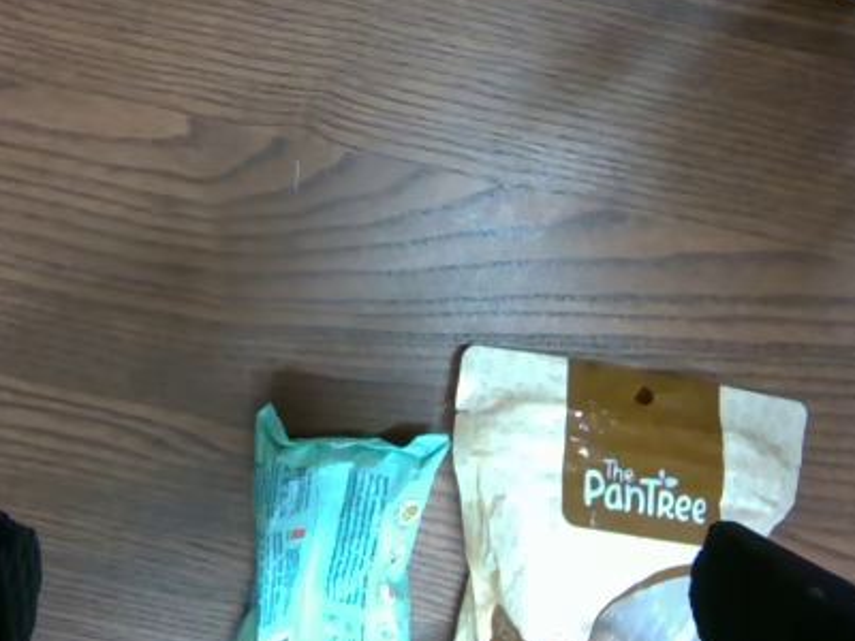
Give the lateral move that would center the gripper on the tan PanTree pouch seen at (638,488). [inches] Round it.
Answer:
right 4in
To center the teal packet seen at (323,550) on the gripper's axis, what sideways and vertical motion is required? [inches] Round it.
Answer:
left 1in / down 5in
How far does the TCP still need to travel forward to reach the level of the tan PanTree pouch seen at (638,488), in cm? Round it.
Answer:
about 14cm
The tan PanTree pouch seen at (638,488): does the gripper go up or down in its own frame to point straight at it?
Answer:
down
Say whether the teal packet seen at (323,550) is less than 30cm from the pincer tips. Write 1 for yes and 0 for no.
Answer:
1
